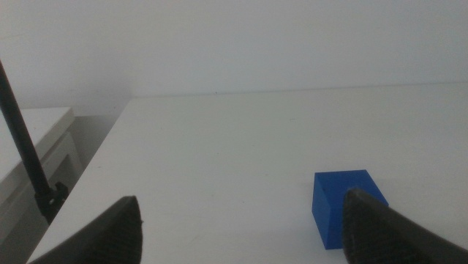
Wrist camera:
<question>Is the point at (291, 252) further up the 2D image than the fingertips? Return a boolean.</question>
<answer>false</answer>
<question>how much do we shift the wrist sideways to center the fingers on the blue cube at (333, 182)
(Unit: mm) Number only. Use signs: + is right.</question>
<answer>+88</answer>
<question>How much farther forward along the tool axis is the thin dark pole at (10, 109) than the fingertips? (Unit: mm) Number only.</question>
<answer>297</answer>
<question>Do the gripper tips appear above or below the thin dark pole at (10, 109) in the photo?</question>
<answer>below</answer>
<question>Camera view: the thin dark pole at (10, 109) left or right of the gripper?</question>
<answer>left</answer>
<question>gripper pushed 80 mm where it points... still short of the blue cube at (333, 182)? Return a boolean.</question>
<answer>true</answer>
